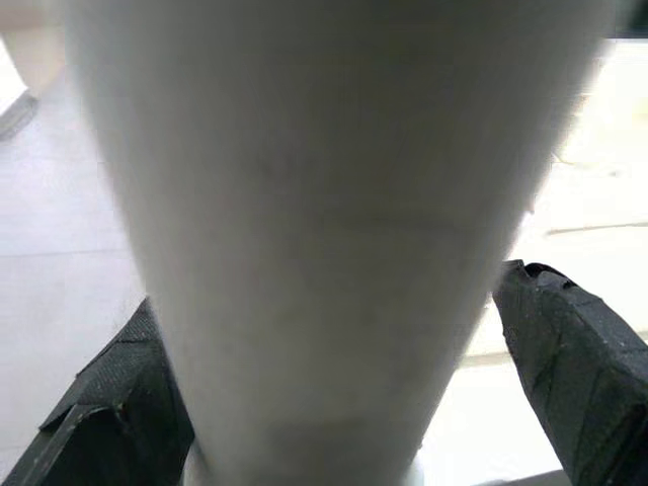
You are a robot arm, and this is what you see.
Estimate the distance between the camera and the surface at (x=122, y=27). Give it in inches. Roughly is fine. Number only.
3

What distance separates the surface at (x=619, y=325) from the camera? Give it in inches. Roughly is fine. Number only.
3

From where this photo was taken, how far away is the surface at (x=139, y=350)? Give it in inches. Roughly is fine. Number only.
3

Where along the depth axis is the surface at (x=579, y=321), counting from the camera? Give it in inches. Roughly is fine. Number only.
3

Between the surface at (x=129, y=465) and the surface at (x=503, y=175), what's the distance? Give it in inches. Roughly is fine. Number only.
3

